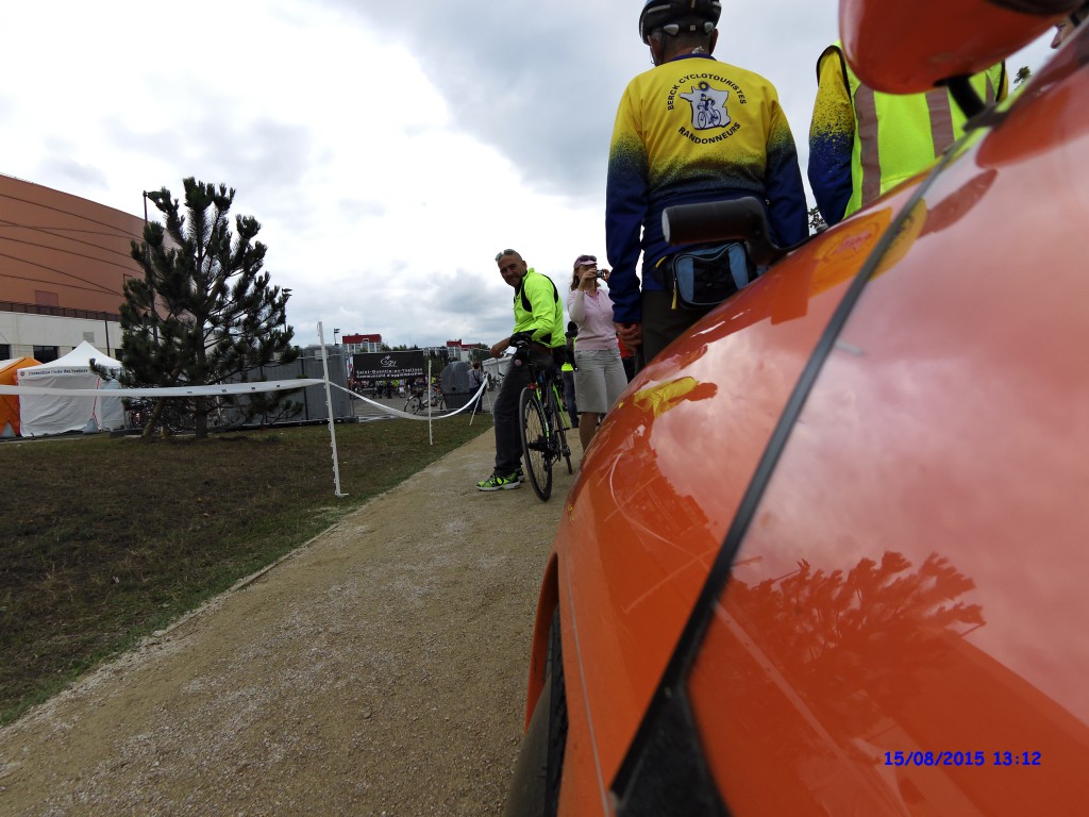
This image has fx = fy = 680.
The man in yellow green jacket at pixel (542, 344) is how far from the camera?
4.86 m
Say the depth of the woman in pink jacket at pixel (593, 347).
4.85 m
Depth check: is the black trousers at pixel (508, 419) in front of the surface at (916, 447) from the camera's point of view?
no
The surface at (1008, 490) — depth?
1.14 m
